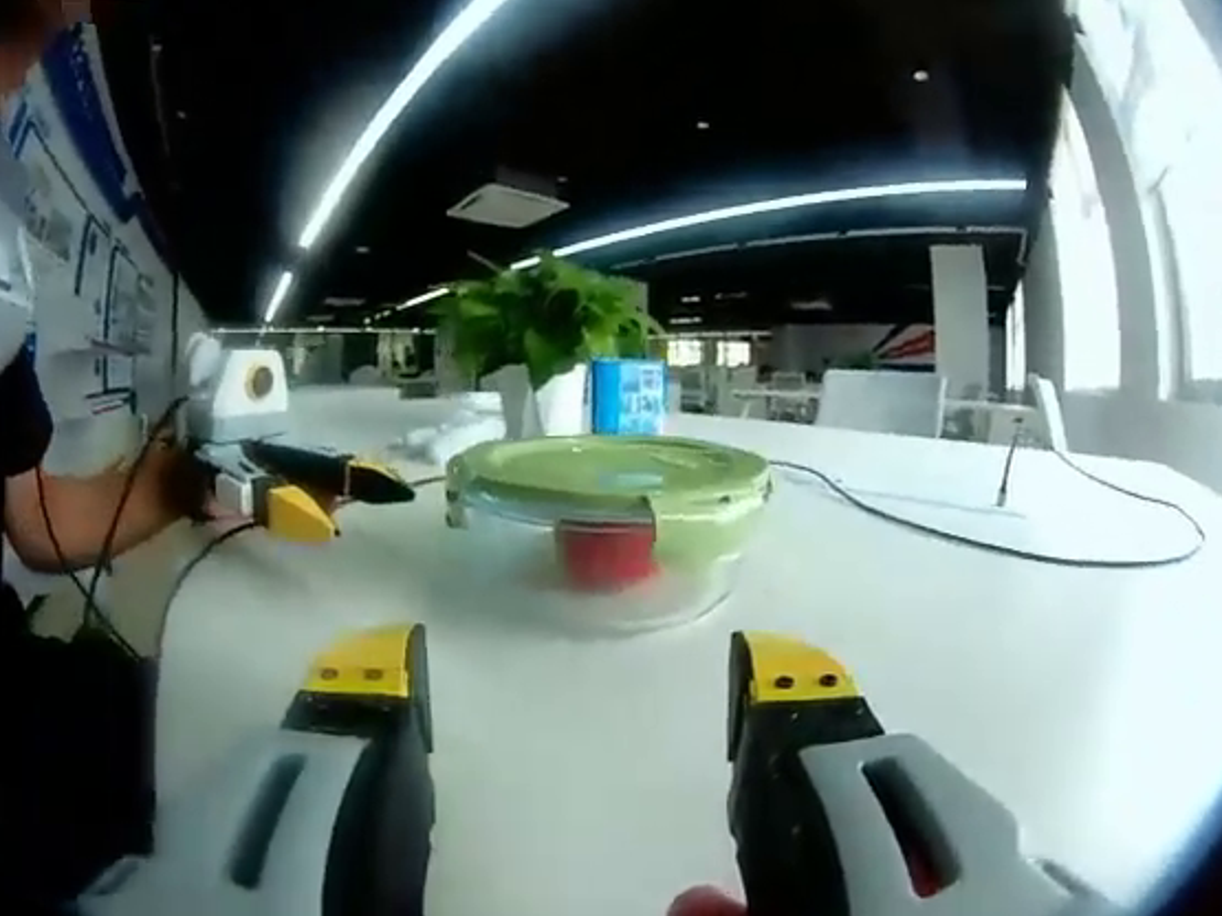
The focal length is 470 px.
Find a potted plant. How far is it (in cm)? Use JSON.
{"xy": [536, 324], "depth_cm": 70.0}
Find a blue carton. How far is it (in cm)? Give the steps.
Location: (628, 397)
Opposite edges: (591, 396), (666, 396)
Apparent size = 666 - 591 = 75 px
Actual size: about 10.0 cm
Depth = focal length * actual size / apparent size = 470 * 10.0 / 75 = 62.7 cm
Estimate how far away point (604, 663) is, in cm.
17.4
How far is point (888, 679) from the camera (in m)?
0.140
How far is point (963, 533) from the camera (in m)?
0.289
